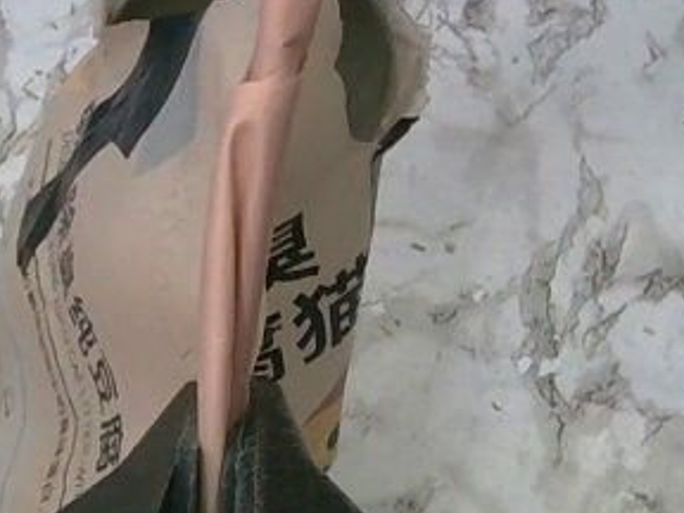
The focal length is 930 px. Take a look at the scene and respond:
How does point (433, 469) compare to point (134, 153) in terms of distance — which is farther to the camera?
point (433, 469)

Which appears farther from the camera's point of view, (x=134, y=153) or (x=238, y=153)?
(x=134, y=153)

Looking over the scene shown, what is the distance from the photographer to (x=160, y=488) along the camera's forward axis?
0.096 m

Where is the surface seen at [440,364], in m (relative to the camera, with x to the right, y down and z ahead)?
(0.042, 0.047, 0.407)

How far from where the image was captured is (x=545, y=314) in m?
0.422

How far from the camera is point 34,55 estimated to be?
49.1 centimetres

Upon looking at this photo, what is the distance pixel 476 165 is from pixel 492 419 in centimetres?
13.3

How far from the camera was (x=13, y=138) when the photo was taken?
1.513ft

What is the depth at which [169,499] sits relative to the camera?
9.4 centimetres

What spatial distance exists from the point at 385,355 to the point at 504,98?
0.160 metres

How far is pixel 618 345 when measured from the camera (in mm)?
416

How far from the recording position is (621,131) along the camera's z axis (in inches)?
18.85

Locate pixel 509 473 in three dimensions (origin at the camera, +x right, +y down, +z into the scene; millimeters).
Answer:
(68, 89, 383)

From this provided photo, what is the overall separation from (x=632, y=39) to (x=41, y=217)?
15.35 inches

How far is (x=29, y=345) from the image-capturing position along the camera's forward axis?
216 mm

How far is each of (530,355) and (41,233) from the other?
0.840 feet

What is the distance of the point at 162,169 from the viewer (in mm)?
174

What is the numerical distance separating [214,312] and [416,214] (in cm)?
33.0

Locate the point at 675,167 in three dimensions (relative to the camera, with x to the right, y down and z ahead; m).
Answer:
(0.162, -0.043, 0.468)

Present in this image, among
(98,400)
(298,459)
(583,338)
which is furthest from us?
(583,338)

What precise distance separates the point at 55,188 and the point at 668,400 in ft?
0.956

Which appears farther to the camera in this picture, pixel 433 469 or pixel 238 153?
pixel 433 469

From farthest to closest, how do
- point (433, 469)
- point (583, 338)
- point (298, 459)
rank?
point (583, 338), point (433, 469), point (298, 459)
